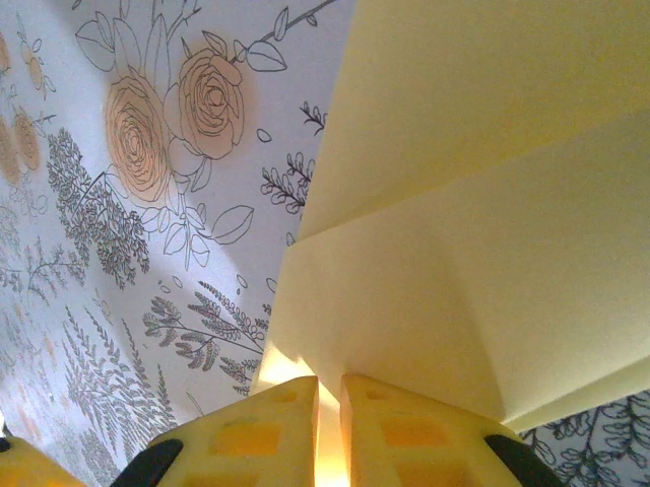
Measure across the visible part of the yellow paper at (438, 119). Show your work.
Real size: about 4.6 cm
Opposite edges: (328, 119), (615, 119)
Size in the image = 615 - 328 = 287 px
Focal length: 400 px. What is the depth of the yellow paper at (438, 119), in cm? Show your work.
Depth = focal length * real size / size in the image = 400 * 4.6 / 287 = 6.4 cm
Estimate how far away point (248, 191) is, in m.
0.098
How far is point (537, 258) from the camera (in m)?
0.060
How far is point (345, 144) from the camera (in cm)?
7.6
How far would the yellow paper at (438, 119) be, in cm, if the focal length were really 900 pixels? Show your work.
Depth = focal length * real size / size in the image = 900 * 4.6 / 287 = 14.4 cm
